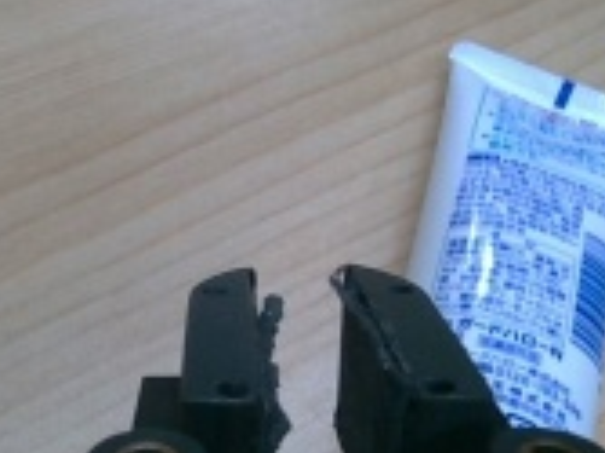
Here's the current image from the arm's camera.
### Which would the camera see as farther away: the spot at (454, 309) or the spot at (230, 99)? Reply in plain English.
The spot at (230, 99), I'd say.

### Roughly how far is the spot at (451, 139) from the spot at (454, 309) in the actual scene? (in cm) Reply in plain English.
Looks like 5.5 cm.

### how far away is the spot at (164, 45) from the camera in this shot
(in cm) Reply in plain English.
I'd say 22.1 cm.

### How far does the spot at (451, 139) lie from the point of view of this shot? (in cm) Reply in plain English.
About 19.6 cm from the camera.

### Depth to the spot at (193, 161), please. (in cm) Reply in plain English.
It's roughly 20.2 cm from the lens.

### How far into the scene is the spot at (9, 190), counting from the camera? (in cm) Reply in plain English.
Roughly 18.9 cm from the viewpoint.

### How far does the spot at (124, 389) lie from the point of view of this shot? (in cm) Reply in plain English.
I'd say 16.6 cm.

